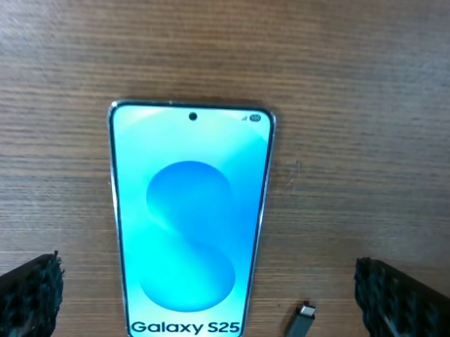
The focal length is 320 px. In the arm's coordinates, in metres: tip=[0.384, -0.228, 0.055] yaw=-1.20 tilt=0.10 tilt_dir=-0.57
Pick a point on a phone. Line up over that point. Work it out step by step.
Phone: at (191, 148)
Going straight down, the gripper lands at: (202, 187)
Gap right in the picture: about -0.005 m
Gap up in the picture: about 0.020 m
Picture right, in the arm's axes = (cos(yaw), sin(yaw)) = (cos(-1.20), sin(-1.20)) = (0.362, -0.932)
Picture up, in the arm's axes = (-sin(yaw), cos(yaw)) = (0.932, 0.362)
Move = gap right * picture right + gap up * picture up = -0.005 * (0.362, -0.932) + 0.020 * (0.932, 0.362) = (0.017, 0.012) m
Goal = tip + move = (0.384, -0.228) + (0.017, 0.012) = (0.401, -0.216) m
Length of the move = sqrt(0.017^2 + 0.012^2) = 0.021 m
Lined up to begin with (within 0.02 m)? 0.021 >= 0.02, so no
